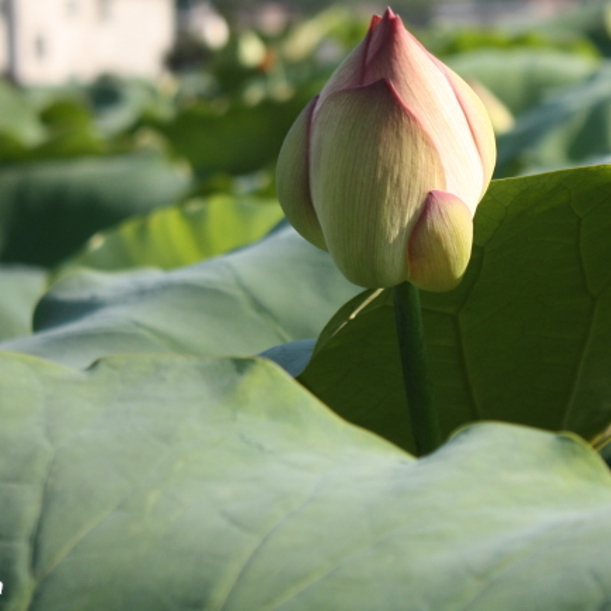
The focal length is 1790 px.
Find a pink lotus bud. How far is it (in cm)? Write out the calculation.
Position in the image: (389, 164)
Edges: (389, 10), (389, 285)
Apparent size = 285 - 10 = 275 px
Actual size ≈ 10.8 cm
Depth = focal length · actual size / apparent size = 1790 · 10.8 / 275 = 70.3 cm
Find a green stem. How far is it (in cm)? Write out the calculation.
Position in the image: (416, 368)
Edges: (403, 282), (428, 452)
Apparent size = √((428 - 403)² + (452 - 282)²) = 172 px
Actual size ≈ 7.0 cm
Depth = focal length · actual size / apparent size = 1790 · 7.0 / 172 = 72.8 cm
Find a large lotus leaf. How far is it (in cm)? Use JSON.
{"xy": [178, 310], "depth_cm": 95.5}
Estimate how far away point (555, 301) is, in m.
0.800
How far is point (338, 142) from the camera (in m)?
0.702
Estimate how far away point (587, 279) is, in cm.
79.5
